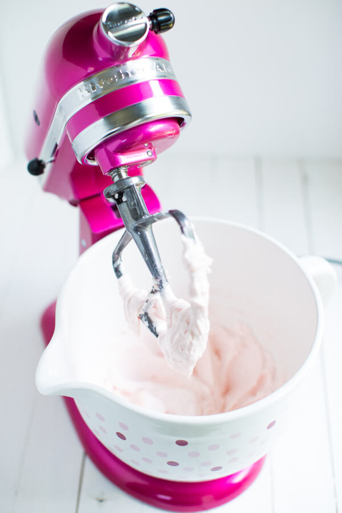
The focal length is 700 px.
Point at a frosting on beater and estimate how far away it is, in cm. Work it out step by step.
Position in the image: (176, 310)
Opposite edges: (172, 367), (182, 235)
Size in the image = sqrt((182 - 172)^2 + (367 - 235)^2) = 132 px
True size: about 10.6 cm
Depth = focal length * true size / size in the image = 700 * 10.6 / 132 = 56.2 cm
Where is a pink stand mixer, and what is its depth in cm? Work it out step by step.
Position in the image: (108, 153)
Opposite edges: (91, 12), (159, 505)
Size in the image = sqrt((159 - 91)^2 + (505 - 12)^2) = 498 px
True size: about 40.7 cm
Depth = focal length * true size / size in the image = 700 * 40.7 / 498 = 57.2 cm
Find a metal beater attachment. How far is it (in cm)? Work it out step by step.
Position in the image: (141, 232)
Opposite edges: (124, 166), (158, 333)
Size in the image = sqrt((158 - 124)^2 + (333 - 166)^2) = 170 px
True size: about 13.9 cm
Depth = focal length * true size / size in the image = 700 * 13.9 / 170 = 57.2 cm
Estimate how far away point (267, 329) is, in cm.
75.7
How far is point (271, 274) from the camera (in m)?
0.72
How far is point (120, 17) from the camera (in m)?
0.53
